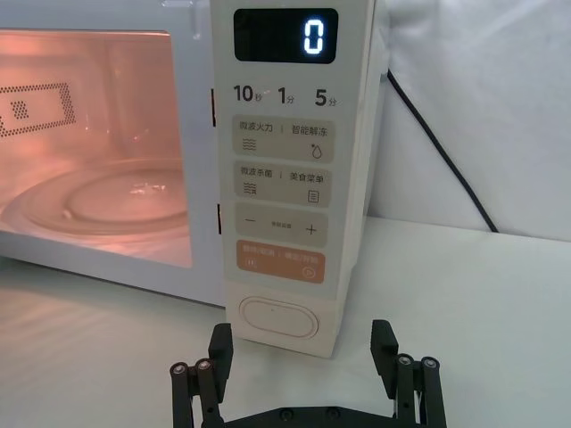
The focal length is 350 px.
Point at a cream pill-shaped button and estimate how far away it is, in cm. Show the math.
Pixel: (278, 319)
Endpoints: (239, 308), (318, 326)
Size in the image = sqrt((318 - 239)**2 + (326 - 308)**2) = 81 px
Physical size ~ 5.7 cm
Depth = focal length * physical size / size in the image = 350 * 5.7 / 81 = 24.6 cm
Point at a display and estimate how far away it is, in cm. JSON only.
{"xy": [285, 37], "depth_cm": 17.2}
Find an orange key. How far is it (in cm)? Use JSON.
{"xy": [281, 260], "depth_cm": 22.5}
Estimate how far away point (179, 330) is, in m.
0.289
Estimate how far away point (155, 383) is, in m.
0.243
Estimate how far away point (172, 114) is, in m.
0.514
